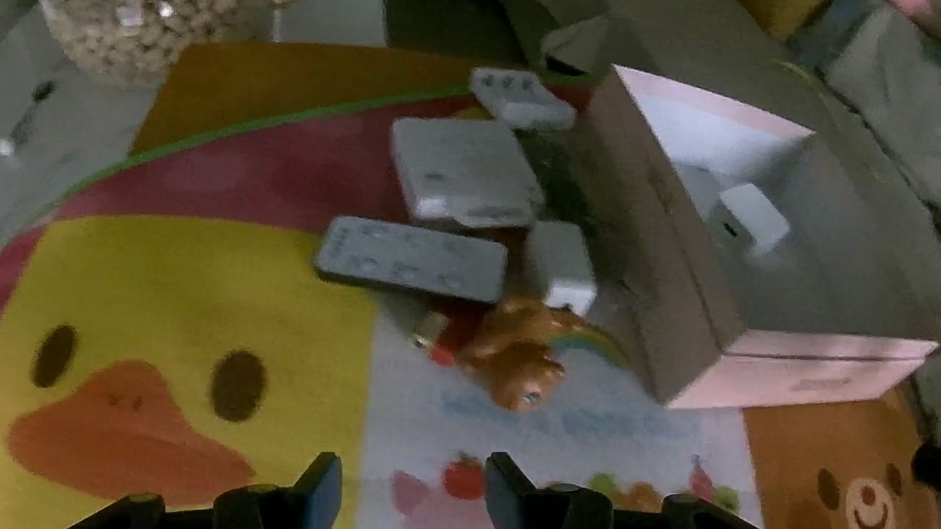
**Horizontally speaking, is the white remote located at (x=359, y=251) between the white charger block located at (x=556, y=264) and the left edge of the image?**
yes

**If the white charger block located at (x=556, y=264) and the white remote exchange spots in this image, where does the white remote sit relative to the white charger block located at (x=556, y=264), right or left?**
right

